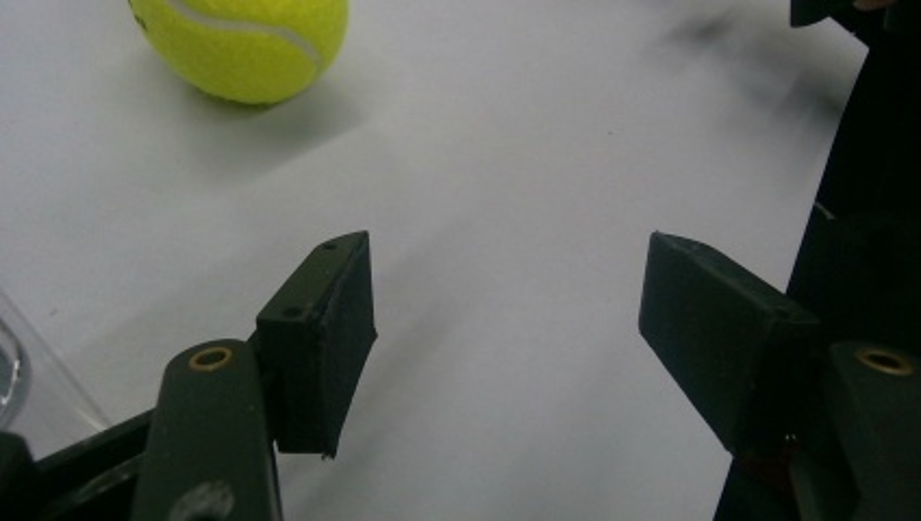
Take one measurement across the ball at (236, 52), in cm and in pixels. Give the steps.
Actual size ≈ 5.3 cm
Endpoints: (159, 52), (337, 52)
Size in the image = 337 - 159 = 178 px
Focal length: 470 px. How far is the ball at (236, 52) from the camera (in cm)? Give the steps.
Depth = focal length · actual size / size in the image = 470 · 5.3 / 178 = 14.0 cm
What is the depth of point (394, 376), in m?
0.145
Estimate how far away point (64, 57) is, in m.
0.160
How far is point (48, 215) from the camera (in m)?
0.134
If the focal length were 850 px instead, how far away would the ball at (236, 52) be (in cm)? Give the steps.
Depth = focal length · actual size / size in the image = 850 · 5.3 / 178 = 25.3 cm
